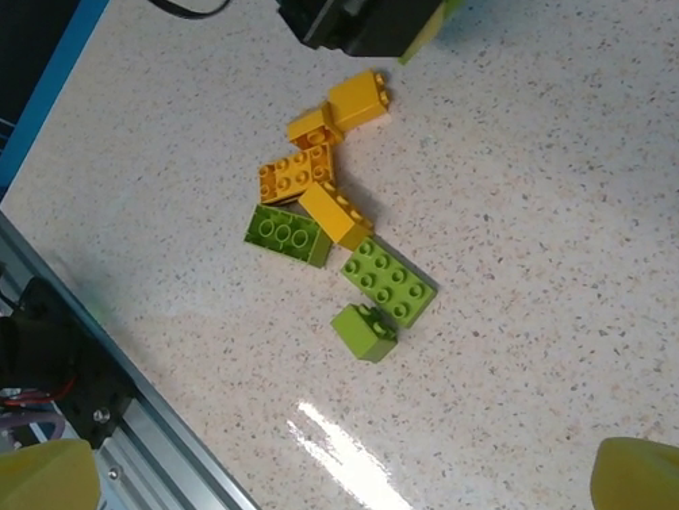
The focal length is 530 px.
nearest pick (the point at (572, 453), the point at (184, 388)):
The point at (572, 453).
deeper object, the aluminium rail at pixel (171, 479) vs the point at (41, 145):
The point at (41, 145).
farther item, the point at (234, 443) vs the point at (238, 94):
The point at (238, 94).
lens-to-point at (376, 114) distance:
39 cm.
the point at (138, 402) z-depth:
45 cm.
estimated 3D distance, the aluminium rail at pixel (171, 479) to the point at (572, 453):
30 cm.
